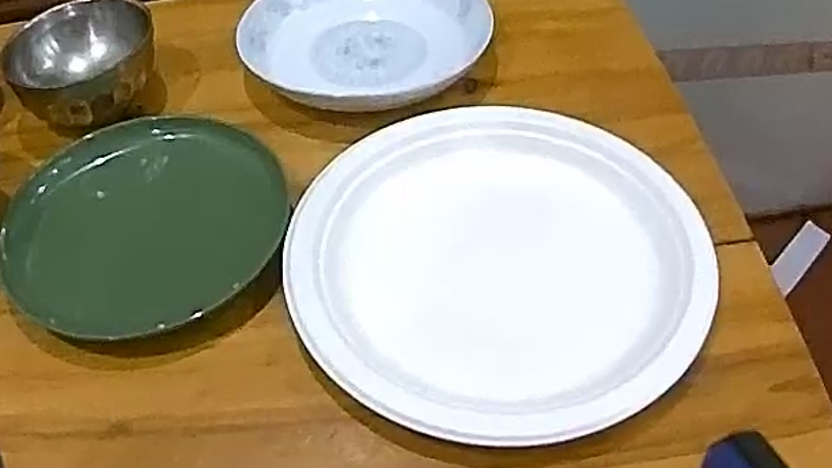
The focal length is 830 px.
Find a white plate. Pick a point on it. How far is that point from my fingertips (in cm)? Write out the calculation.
Where the fingertips would meet: pixel (358, 423), depth ≈ 12.9 cm
White plate: pixel (502, 279), depth ≈ 43.6 cm
Forward = object depth − fingertip depth = 43.6 − 12.9 = 30.7 cm
Right of the fingertips ≈ 7.9 cm
Down from the fingertips ≈ 0.9 cm
Straight-line distance = √(forward² + right² + down²) = √(30.7² + 7.9² + 0.9²) = 31.7 cm
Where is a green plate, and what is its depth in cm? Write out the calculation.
Location: (147, 223)
Opposite edges: (8, 295), (277, 160)
Size in pixels = √((277 − 8)² + (295 − 160)²) = 301 px
Actual size ≈ 17.6 cm
Depth = focal length × actual size / size in pixels = 830 × 17.6 / 301 = 48.5 cm
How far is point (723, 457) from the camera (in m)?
0.104
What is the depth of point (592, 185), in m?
0.477
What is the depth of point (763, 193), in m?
1.289
